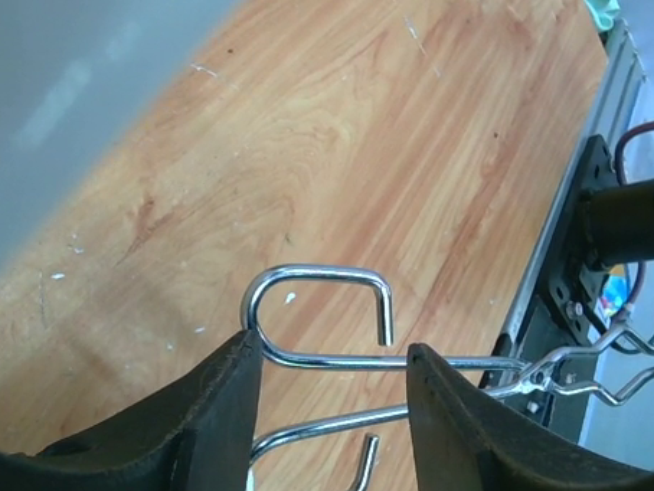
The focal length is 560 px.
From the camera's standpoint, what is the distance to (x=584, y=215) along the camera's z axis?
0.444m

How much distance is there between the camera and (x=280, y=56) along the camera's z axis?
0.864 ft

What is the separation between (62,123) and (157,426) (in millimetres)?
143

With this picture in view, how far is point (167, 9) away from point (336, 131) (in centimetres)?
9.5

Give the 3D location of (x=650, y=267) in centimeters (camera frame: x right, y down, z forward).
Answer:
(34.2, 2.3, 58.9)

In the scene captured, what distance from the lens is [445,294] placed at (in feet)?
1.062

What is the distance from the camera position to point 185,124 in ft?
0.730

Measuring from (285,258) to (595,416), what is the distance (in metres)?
0.322

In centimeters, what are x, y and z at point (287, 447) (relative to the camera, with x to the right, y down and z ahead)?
(-1.7, 8.4, 23.1)

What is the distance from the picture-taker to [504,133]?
0.404 meters

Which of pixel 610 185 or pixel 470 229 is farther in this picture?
pixel 610 185

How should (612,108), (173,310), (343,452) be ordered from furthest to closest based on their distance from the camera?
(612,108)
(343,452)
(173,310)

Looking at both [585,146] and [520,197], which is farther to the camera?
[585,146]

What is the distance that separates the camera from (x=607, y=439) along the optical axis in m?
0.443

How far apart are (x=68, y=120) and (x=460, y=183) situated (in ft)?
0.769

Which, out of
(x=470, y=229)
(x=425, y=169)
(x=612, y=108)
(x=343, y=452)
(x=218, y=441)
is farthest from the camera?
(x=612, y=108)

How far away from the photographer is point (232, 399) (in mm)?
117

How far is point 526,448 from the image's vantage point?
0.075m

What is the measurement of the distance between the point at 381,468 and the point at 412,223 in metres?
0.130

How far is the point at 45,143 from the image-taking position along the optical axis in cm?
18.4

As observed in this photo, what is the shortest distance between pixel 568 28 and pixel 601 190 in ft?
0.554

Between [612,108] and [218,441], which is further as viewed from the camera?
[612,108]

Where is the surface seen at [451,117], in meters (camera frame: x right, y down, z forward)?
(0.078, -0.080, 0.357)
